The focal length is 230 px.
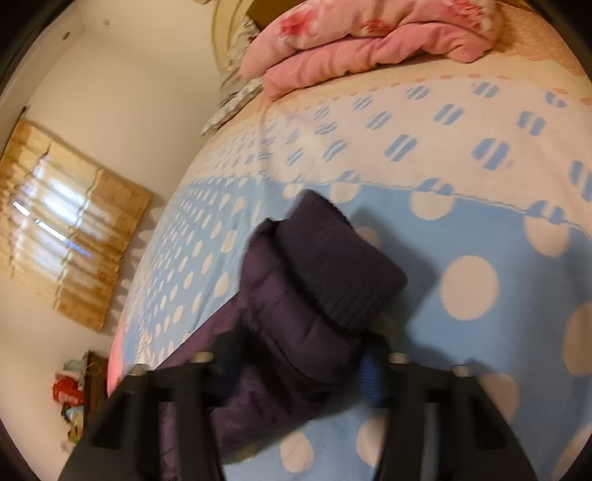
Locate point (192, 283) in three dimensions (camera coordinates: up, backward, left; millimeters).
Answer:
(-41, -313, 159)

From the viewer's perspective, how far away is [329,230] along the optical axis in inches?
4.27

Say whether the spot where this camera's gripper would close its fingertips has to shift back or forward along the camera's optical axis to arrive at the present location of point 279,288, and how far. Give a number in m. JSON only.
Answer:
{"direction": "back", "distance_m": 0.026}

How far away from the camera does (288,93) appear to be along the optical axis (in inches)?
16.64

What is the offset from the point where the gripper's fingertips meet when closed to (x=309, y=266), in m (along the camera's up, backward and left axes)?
(0.031, 0.024, -0.004)

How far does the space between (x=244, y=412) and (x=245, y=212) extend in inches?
9.21

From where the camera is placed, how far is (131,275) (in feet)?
5.403

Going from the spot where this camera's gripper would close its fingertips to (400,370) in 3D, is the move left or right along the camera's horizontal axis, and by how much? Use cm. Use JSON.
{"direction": "right", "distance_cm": 3.6}

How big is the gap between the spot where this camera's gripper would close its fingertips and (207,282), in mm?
188

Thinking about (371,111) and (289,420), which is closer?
(289,420)

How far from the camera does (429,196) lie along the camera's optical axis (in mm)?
121

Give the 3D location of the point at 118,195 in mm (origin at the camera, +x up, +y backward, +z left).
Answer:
(475, -1358, 1438)

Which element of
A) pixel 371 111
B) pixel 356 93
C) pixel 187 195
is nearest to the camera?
pixel 371 111

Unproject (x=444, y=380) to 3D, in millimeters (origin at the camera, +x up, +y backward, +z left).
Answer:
(-47, -63, -54)

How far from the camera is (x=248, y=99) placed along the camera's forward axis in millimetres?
710

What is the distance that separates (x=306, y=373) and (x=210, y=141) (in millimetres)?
1095

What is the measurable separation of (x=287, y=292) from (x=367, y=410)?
2.92 inches

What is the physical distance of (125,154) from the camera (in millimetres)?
1314

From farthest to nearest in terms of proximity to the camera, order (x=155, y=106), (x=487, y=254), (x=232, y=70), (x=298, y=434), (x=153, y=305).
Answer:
(x=155, y=106), (x=232, y=70), (x=153, y=305), (x=298, y=434), (x=487, y=254)

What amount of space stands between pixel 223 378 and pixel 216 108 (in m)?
2.054

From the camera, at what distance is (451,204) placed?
0.355 feet

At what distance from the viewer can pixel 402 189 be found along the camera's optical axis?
0.450 feet

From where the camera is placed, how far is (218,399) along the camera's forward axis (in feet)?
0.223

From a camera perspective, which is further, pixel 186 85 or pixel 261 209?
pixel 186 85

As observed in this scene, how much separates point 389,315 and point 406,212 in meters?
0.064

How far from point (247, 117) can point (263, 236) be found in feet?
2.090
